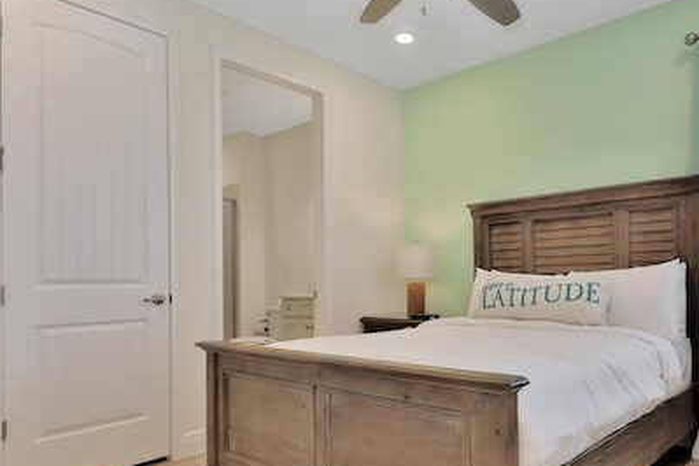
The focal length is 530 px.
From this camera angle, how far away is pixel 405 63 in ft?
14.0

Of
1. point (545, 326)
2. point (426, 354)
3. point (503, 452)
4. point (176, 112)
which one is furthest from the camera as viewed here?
point (176, 112)

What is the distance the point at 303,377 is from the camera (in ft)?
6.53

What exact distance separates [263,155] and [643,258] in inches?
181

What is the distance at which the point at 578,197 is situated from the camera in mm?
3377

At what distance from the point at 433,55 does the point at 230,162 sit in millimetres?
3372

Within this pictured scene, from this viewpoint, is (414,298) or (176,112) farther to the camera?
(414,298)

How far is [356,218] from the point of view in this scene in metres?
4.36

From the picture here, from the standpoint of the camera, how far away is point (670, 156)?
119 inches

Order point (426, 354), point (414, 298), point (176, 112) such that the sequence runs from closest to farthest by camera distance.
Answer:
point (426, 354) → point (176, 112) → point (414, 298)

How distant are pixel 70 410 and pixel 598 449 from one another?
8.26 ft

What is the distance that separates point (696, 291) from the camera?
2792 mm

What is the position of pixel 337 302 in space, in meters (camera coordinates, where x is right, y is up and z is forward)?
(-0.08, -0.54, 4.12)

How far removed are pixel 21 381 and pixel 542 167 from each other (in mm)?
3271

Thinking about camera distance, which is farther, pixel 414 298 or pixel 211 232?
pixel 414 298

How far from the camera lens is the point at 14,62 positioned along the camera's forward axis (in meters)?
2.86

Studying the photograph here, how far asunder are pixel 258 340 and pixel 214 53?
78.7 inches

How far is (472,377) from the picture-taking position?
54.6 inches

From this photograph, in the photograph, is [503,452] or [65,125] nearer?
[503,452]

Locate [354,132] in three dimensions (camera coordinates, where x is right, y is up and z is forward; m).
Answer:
(0.07, 0.80, 4.41)

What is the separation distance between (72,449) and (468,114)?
3.38 meters

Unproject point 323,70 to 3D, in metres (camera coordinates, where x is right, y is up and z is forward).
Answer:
(-0.17, 1.20, 4.20)

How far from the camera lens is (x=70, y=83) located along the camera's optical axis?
3.02 meters
